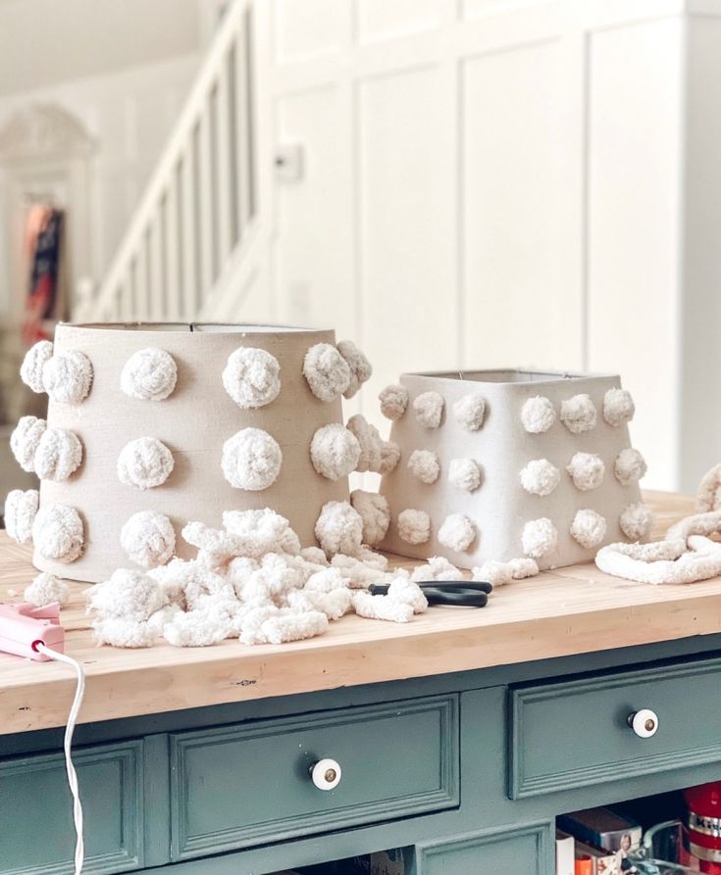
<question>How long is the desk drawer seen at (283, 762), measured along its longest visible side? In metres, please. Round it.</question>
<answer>0.3 m.</answer>
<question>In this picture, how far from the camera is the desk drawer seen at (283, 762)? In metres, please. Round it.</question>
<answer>1.7 m.</answer>
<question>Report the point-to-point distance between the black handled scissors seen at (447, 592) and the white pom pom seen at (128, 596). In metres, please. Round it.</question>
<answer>0.3 m.</answer>
